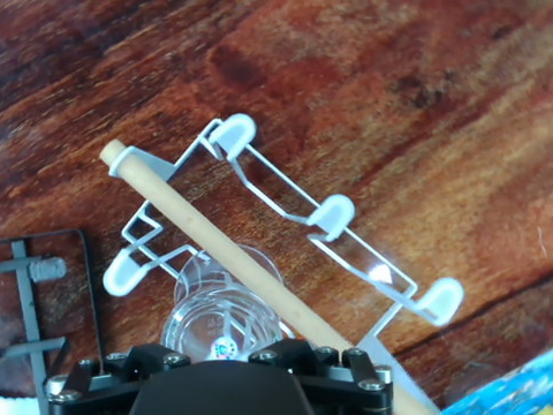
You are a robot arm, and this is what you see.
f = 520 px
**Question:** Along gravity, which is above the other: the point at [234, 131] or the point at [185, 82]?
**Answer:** The point at [234, 131] is higher.

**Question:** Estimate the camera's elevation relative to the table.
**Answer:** It's 47.5cm up.

